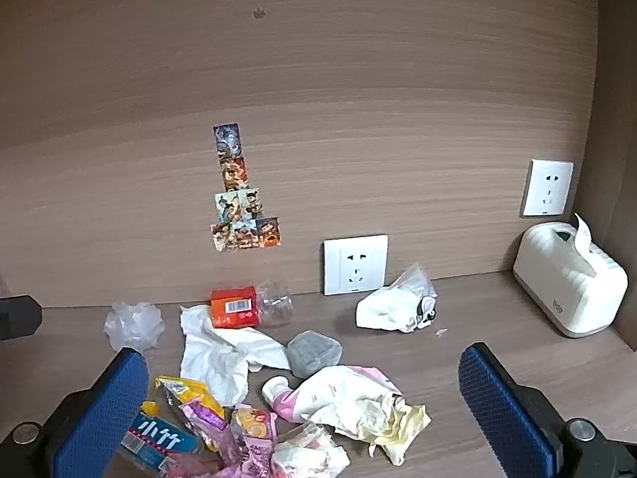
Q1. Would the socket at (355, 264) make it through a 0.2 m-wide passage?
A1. yes

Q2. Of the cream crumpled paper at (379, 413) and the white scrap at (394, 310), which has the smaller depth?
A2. the cream crumpled paper

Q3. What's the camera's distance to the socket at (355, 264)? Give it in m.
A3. approximately 0.510 m

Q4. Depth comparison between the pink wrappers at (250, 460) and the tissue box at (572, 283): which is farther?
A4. the tissue box

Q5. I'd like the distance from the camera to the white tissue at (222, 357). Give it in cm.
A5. approximately 41.0 cm

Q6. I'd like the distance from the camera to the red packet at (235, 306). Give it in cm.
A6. approximately 45.0 cm

